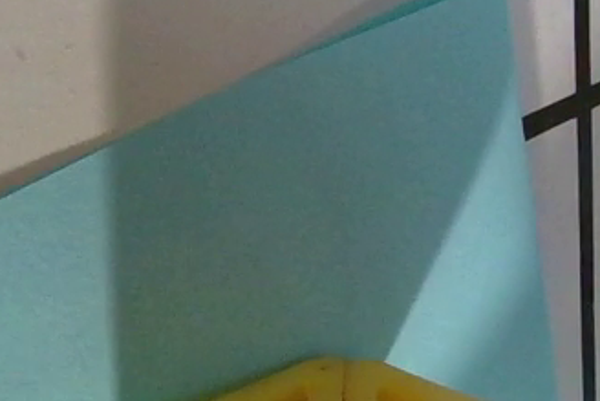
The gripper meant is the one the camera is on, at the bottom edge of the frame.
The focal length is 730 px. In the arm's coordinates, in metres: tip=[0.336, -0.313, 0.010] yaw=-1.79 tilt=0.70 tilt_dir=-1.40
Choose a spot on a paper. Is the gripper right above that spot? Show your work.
Paper: at (277, 218)
Going straight down, the gripper lands at: (335, 392)
Gap right in the picture ≈ -0.009 m
Gap up in the picture ≈ 0.026 m
Picture right, in the arm's axes = (cos(yaw), sin(yaw)) = (cos(-1.79), sin(-1.79)) = (-0.217, -0.976)
Picture up, in the arm's axes = (-sin(yaw), cos(yaw)) = (0.976, -0.217)
Move = gap right × picture right + gap up × picture up = -0.009 × (-0.217, -0.976) + 0.026 × (0.976, -0.217) = (0.027, 0.003) m
Goal = tip + move = (0.336, -0.313) + (0.027, 0.003) = (0.363, -0.310) m
Length of the move = √(0.027² + 0.003²) = 0.027 m
Lined up (within 0.02 m)? 0.027 ≥ 0.02, so no
